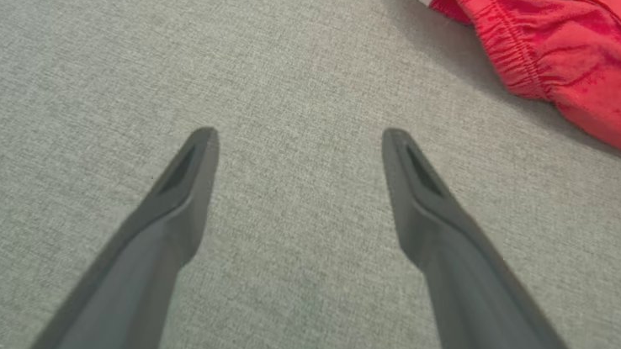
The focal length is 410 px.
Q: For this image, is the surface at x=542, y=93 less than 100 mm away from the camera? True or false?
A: False.
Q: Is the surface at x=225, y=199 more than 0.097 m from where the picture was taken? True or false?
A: True.
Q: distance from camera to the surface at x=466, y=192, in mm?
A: The surface at x=466, y=192 sits about 183 mm away.
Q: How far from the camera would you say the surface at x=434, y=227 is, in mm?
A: Around 79 mm.
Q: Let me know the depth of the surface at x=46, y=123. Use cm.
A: Looks like 16.3 cm.
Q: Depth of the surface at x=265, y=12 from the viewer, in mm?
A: Around 218 mm.
